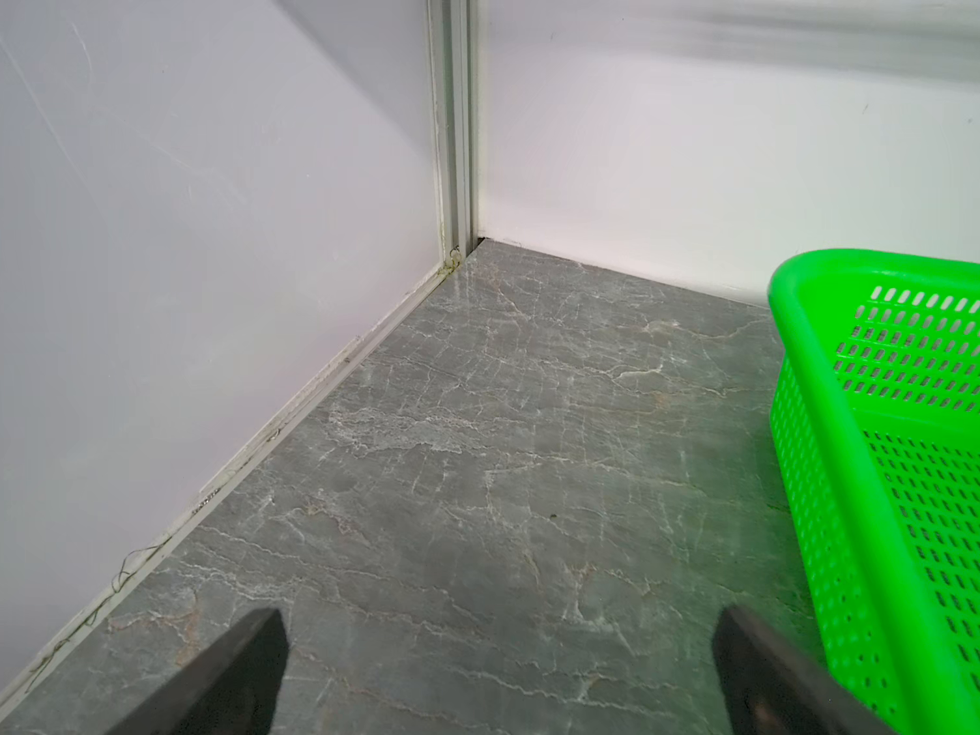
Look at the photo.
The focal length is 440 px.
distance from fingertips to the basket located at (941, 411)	35.9 cm
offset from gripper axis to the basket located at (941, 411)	right by 30.1 cm; down by 5.7 cm
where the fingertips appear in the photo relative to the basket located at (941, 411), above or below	below
